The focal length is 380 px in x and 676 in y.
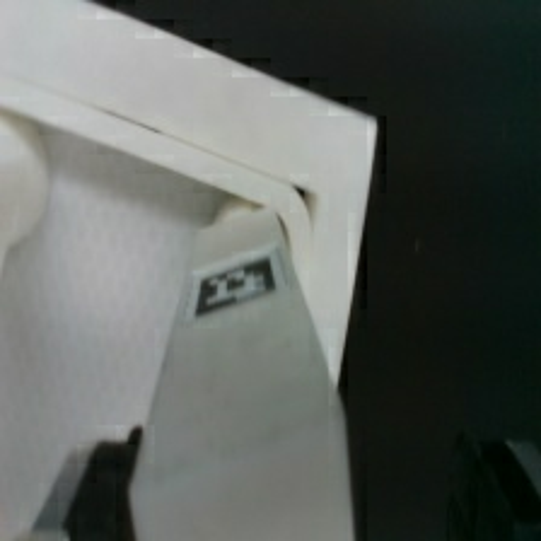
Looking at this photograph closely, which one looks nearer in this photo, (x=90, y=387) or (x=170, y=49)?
(x=170, y=49)

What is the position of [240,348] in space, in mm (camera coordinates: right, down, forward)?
(-7, 9, 76)

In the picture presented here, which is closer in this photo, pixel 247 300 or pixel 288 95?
pixel 247 300

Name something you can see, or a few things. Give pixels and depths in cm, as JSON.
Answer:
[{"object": "leg", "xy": [242, 399], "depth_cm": 6.3}]

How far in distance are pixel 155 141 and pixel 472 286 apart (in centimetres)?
16.0

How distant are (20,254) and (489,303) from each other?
228mm

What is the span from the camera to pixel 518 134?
190 millimetres

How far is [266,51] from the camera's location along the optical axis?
0.567 ft

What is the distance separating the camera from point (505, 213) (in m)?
0.20

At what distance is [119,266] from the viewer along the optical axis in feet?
0.58

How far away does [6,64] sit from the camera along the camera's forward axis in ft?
0.45

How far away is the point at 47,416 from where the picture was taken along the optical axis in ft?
0.59

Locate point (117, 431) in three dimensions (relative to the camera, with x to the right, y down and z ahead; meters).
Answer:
(-0.076, 0.045, 0.186)

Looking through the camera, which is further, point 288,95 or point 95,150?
point 95,150

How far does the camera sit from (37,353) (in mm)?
177

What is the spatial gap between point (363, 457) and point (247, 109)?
4.86 inches

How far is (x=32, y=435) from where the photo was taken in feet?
0.60

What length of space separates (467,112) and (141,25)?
5.90 inches
